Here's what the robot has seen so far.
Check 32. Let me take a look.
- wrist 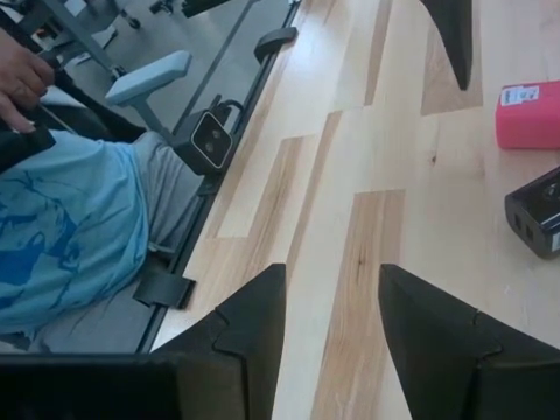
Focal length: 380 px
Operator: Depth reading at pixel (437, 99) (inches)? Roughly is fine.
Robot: 12 in
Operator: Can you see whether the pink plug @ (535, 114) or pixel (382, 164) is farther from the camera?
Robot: pixel (382, 164)
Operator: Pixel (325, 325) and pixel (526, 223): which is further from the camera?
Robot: pixel (325, 325)
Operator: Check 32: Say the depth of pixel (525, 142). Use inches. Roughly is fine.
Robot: 9 in
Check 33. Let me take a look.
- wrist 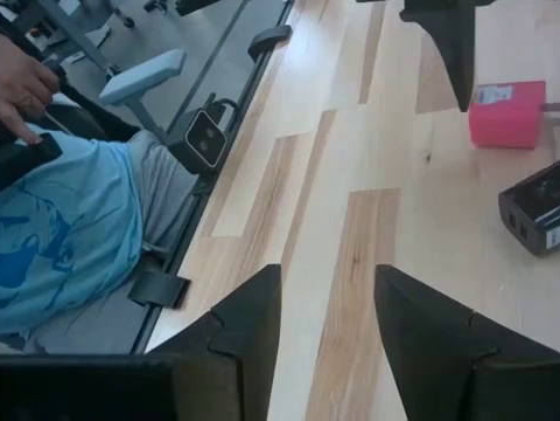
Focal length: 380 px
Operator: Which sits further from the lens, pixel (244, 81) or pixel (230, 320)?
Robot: pixel (244, 81)
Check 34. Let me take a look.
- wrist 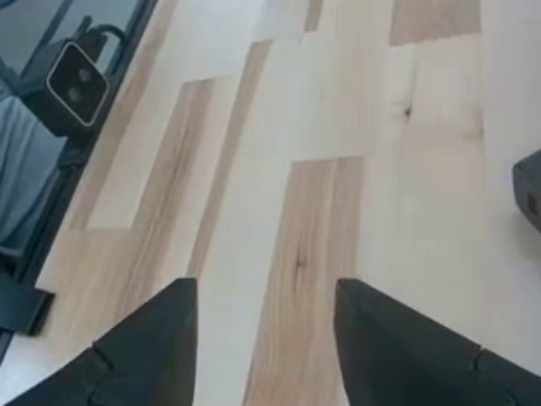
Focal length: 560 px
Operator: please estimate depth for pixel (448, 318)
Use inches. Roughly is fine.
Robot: 9 in
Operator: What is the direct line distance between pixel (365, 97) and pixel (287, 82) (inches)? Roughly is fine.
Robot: 2 in
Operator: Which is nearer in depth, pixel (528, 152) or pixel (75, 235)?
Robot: pixel (528, 152)
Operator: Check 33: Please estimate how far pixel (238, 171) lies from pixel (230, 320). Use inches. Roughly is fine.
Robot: 12 in
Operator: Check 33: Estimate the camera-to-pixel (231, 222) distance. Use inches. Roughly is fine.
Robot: 13 in
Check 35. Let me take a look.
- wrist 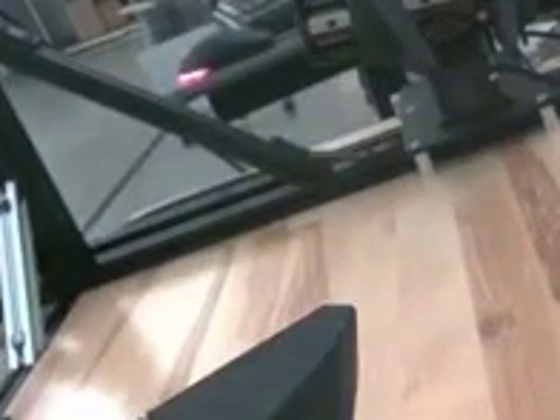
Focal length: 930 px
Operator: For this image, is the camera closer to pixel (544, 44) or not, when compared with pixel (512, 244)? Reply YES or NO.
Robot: NO
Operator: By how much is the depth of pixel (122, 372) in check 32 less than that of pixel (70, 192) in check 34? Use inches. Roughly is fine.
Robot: 12 in
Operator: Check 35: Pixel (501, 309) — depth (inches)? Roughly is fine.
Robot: 19 in
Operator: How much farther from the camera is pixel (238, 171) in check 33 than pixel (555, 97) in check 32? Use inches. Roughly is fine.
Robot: 6 in
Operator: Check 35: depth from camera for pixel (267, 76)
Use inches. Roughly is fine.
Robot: 44 in
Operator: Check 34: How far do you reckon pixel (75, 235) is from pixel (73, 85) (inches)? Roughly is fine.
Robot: 4 in
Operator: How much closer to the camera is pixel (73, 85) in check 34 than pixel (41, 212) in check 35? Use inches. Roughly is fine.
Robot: 18 in
